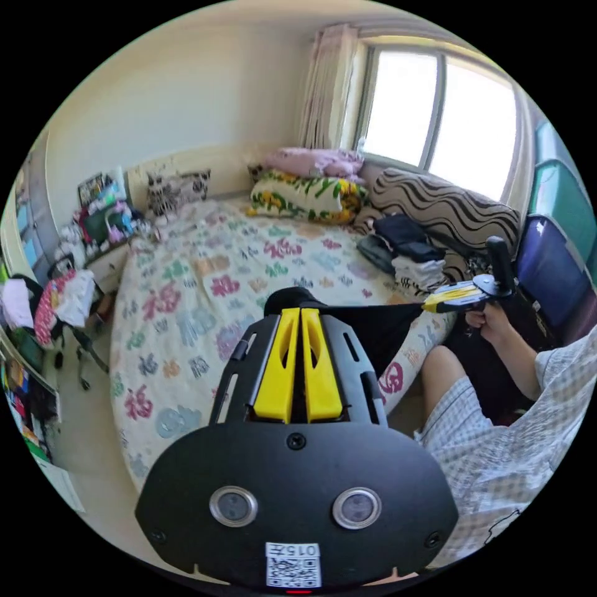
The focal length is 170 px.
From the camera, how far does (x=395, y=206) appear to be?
1.02m

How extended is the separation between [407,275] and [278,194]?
1.17 m

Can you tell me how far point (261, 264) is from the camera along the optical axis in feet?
2.85

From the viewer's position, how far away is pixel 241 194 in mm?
1754

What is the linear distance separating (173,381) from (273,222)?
1195 millimetres

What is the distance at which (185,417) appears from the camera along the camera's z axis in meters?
0.38

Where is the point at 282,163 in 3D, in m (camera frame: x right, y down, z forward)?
(-0.165, -1.268, 1.273)

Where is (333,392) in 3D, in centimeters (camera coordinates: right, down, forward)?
(1.4, 3.6, 6.7)

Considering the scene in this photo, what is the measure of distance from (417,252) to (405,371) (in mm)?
529

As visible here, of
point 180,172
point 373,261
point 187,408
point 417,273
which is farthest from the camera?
point 180,172

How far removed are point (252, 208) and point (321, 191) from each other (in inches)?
24.21

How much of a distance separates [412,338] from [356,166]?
1432 millimetres

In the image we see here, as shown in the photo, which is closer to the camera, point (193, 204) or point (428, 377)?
point (428, 377)

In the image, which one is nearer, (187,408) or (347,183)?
(187,408)

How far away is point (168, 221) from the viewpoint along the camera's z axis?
113.0 cm

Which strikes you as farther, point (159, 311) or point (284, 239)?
point (284, 239)

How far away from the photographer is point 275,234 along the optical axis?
1108 millimetres

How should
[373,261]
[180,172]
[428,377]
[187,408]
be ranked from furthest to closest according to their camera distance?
[180,172]
[373,261]
[428,377]
[187,408]

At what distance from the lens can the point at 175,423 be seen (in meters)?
0.36

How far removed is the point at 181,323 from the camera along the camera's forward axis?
0.59 m

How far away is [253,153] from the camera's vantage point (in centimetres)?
155.0

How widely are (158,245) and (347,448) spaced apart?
1500 millimetres

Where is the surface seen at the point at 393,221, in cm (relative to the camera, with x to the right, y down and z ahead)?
(55.5, -49.3, 88.0)
